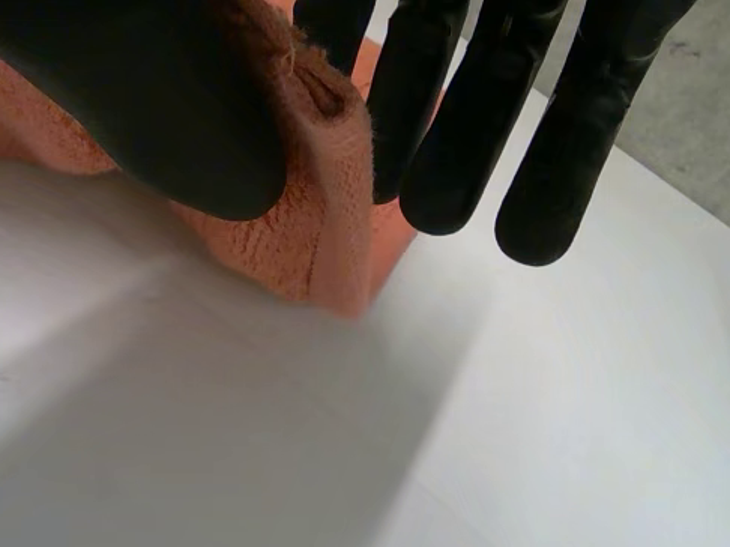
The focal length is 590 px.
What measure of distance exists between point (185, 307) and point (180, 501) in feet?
0.17

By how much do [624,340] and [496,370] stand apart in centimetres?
10.0

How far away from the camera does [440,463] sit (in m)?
0.17

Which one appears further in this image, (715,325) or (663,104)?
(663,104)

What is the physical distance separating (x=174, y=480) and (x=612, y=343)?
0.21m

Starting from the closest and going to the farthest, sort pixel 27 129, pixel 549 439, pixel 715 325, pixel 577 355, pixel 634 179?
pixel 27 129 < pixel 549 439 < pixel 577 355 < pixel 715 325 < pixel 634 179

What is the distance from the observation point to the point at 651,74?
0.57m

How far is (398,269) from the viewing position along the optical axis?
0.23 m

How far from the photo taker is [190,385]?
0.15 m

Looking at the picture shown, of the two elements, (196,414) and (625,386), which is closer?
(196,414)

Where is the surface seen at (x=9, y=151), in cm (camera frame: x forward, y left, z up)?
(16.3, 10.1, 3.5)

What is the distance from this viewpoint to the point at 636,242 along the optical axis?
0.39 meters

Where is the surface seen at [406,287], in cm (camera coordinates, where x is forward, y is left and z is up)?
(22.6, -1.6, -0.5)

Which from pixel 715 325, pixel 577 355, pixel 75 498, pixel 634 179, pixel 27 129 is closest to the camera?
pixel 75 498

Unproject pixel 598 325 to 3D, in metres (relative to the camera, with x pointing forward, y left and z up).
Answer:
(0.282, -0.110, -0.024)

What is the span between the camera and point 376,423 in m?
0.17

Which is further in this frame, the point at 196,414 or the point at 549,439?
the point at 549,439

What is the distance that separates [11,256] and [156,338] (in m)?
0.04

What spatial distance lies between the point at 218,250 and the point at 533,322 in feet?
0.47

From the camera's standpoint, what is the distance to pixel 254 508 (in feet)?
0.45

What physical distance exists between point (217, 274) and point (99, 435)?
0.199 feet

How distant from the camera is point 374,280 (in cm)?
21.7

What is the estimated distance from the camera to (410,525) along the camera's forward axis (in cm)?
15.5
